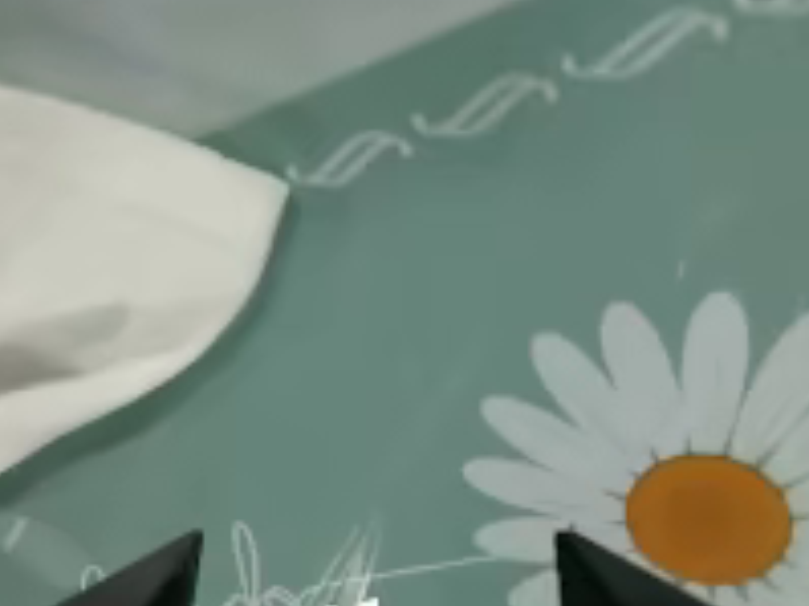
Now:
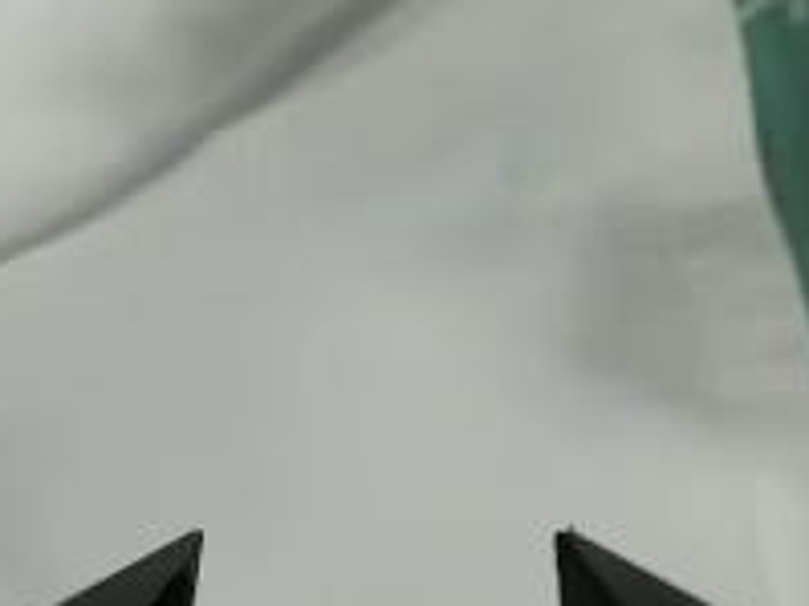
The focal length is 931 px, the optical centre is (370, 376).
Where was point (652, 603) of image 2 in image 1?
on the gripper
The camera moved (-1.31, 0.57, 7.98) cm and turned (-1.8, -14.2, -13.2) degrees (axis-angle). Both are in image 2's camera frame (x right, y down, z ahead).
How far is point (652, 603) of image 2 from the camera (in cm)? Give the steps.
In image 1: it moves with the camera, so can't triangulate
Estimated depth ≈ 15.6 cm
